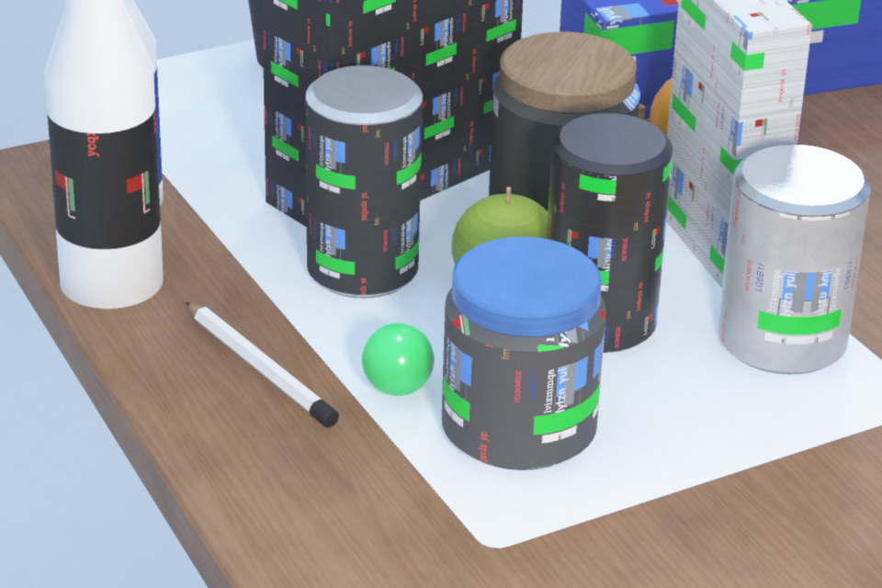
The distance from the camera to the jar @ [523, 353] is 1.17 meters.
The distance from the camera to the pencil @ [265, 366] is 1.27 meters.
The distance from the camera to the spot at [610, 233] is 1.26 meters.
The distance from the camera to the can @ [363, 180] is 1.30 meters.
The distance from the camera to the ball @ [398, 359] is 1.24 meters.
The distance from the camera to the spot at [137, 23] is 1.37 meters.
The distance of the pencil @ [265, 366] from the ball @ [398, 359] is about 0.08 meters.
